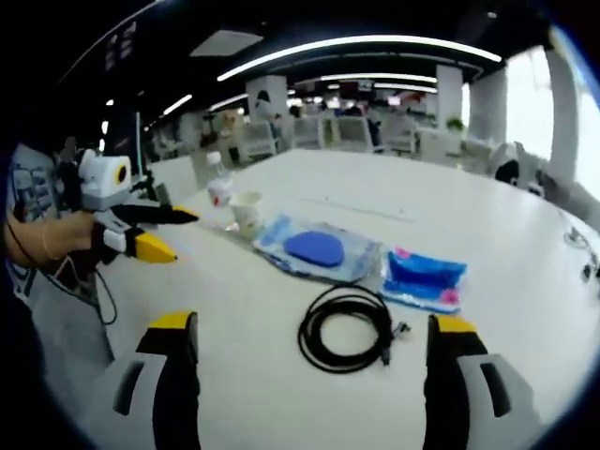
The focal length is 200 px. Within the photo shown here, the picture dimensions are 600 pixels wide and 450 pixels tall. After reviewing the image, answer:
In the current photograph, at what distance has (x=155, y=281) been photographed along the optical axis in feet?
0.987

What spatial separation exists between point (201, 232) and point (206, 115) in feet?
17.616

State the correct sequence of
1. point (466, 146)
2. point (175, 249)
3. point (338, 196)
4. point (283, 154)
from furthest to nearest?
point (466, 146) > point (283, 154) > point (338, 196) > point (175, 249)

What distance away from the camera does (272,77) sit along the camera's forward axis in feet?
14.114

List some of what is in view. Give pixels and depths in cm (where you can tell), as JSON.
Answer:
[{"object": "paper cup", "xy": [247, 213], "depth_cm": 35.9}, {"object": "coiled black cable", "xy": [351, 331]}, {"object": "water bottle", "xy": [220, 195]}]

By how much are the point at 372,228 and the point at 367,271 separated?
0.503 ft

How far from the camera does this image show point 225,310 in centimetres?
25.4

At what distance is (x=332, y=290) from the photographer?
248mm

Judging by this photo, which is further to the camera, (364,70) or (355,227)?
(364,70)

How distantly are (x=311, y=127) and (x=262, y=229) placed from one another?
283.5 centimetres

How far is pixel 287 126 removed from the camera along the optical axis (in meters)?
2.753

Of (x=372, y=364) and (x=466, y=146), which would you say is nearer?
(x=372, y=364)

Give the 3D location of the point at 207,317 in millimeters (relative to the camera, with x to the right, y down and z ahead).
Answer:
(-148, 129, 243)

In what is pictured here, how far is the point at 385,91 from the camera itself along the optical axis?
13.859 ft

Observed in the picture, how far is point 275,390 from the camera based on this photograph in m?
0.160

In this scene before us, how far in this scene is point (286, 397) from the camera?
153 millimetres

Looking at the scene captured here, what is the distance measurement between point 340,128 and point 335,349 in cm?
222.6

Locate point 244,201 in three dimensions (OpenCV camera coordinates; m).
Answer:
(-0.136, -0.058, 0.400)
